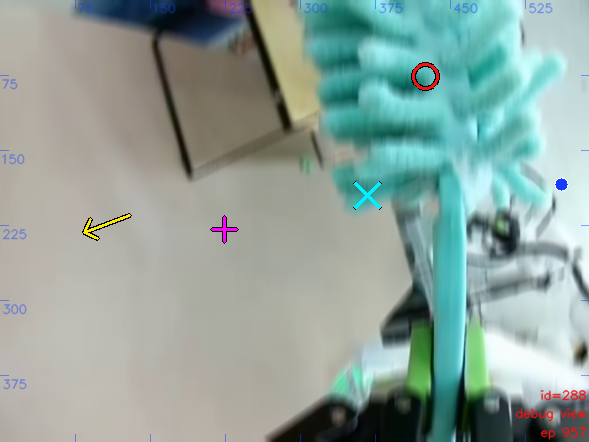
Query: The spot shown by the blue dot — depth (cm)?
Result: 298.0
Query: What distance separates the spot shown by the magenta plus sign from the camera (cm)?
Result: 59.0
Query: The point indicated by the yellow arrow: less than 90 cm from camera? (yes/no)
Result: Yes
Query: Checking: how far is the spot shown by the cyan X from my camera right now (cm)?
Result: 13.4
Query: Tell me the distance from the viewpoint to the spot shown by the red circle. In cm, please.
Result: 11.8
